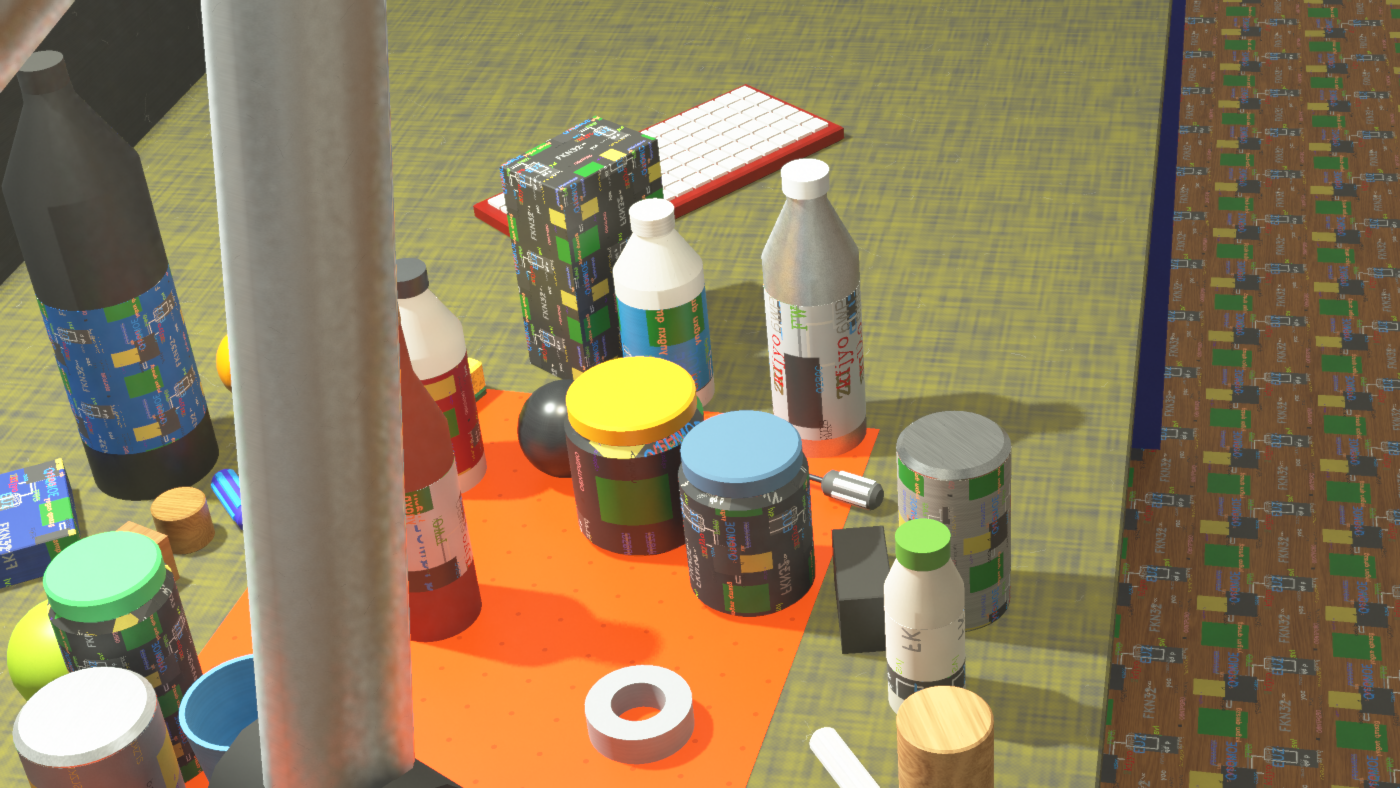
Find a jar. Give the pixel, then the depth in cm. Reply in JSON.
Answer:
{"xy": [630, 452], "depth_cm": 123.1}

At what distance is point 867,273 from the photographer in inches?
60.94

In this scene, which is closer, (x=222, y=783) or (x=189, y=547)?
(x=222, y=783)

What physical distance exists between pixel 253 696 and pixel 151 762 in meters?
0.071

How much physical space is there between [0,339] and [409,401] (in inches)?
22.68

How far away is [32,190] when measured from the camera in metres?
1.250

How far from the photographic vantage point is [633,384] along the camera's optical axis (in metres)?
1.262

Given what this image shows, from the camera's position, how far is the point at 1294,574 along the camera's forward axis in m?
2.463

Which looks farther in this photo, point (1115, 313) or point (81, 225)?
point (1115, 313)

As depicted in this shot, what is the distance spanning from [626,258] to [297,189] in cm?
58.2

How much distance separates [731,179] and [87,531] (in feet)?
1.983

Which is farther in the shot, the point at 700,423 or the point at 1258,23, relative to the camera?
the point at 1258,23

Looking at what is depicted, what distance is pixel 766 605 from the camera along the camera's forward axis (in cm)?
121.2

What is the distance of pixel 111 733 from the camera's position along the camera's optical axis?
40.30 inches

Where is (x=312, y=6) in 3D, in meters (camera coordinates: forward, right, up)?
(0.759, -0.147, 0.147)

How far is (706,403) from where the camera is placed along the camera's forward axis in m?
1.418

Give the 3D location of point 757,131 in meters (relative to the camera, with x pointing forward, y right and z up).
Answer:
(1.724, 0.050, 0.227)

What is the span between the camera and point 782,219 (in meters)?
1.278
